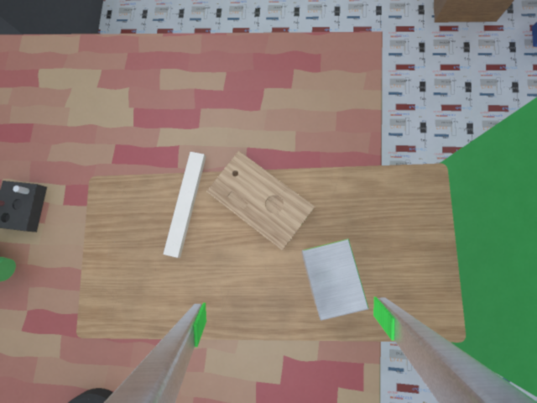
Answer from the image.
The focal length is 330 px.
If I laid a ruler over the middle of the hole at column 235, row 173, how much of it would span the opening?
0.01 m
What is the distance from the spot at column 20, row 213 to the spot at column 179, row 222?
0.23 m
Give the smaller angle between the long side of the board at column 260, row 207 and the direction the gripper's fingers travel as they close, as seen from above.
39 degrees
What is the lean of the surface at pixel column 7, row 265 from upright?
0 degrees
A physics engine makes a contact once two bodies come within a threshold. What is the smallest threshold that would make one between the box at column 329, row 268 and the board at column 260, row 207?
0.02 m
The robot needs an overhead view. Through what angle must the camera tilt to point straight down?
11 degrees
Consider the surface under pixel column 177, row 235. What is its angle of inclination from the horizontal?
1 degree
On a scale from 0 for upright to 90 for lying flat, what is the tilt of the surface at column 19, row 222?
90 degrees
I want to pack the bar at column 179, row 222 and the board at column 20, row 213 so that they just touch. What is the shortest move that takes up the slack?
0.20 m
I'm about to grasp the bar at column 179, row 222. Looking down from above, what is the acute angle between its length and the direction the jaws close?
76 degrees
